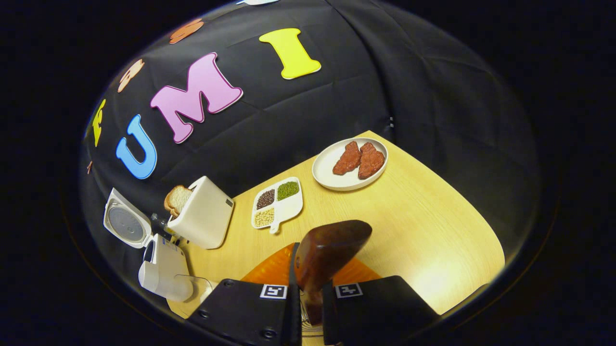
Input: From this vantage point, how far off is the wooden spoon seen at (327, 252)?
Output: 0.057 metres.
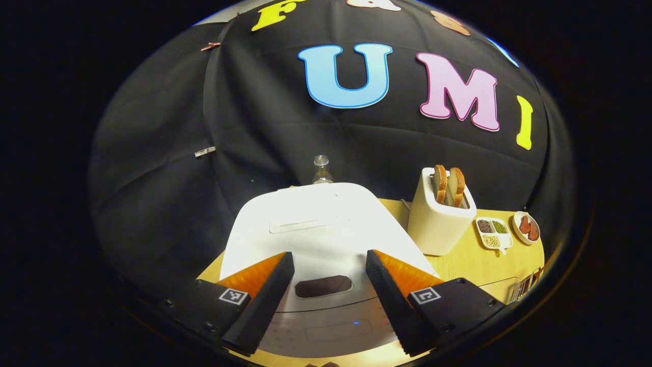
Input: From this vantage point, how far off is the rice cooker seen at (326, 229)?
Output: 0.195 metres.
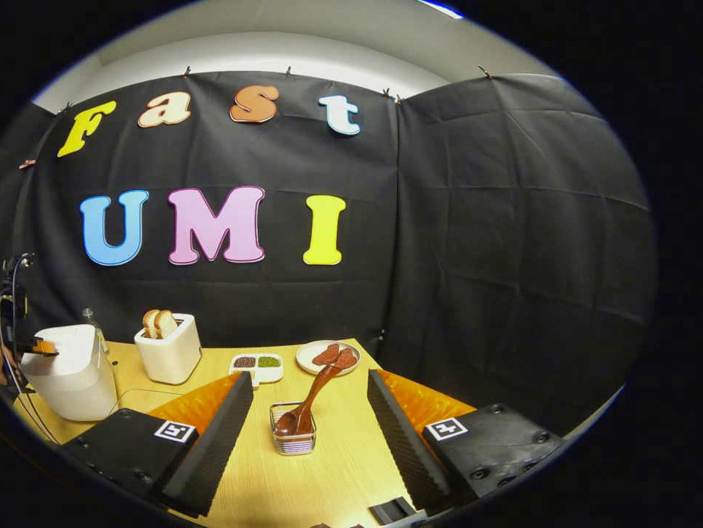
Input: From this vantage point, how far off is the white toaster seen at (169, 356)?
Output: 0.412 metres.
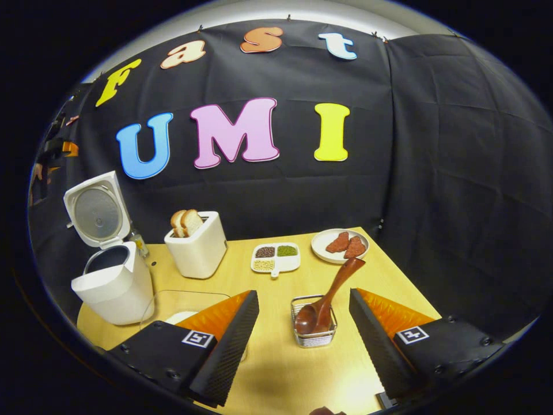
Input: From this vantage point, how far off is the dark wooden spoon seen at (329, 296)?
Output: 0.274 metres.
